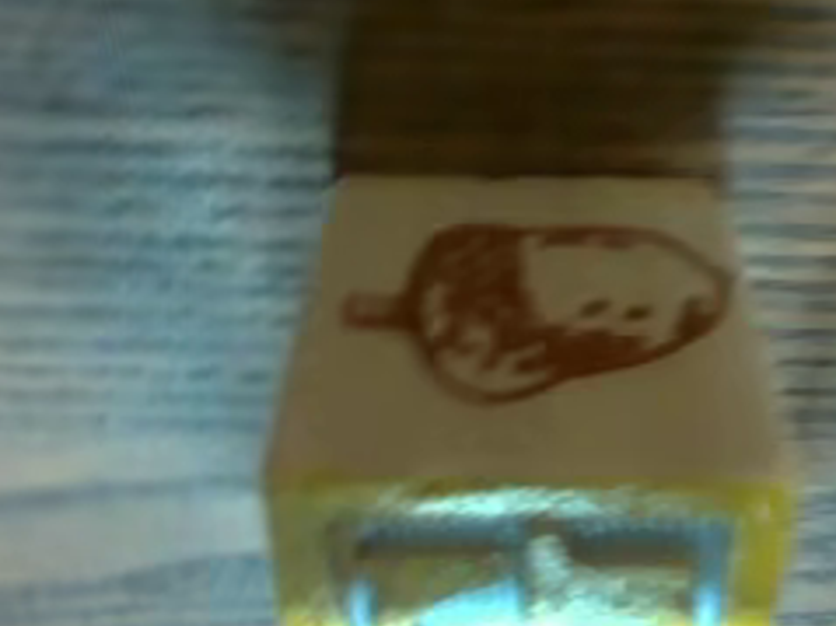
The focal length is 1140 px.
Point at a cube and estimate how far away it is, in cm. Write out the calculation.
Location: (526, 463)
Edges: (267, 470), (792, 470)
Apparent span = 792 - 267 = 525 px
Actual span ≈ 3.2 cm
Distance from the camera = focal length × actual span / apparent span = 1140 × 3.2 / 525 = 6.9 cm
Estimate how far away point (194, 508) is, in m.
0.107
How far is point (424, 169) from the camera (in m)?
0.085
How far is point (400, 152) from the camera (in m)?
0.084
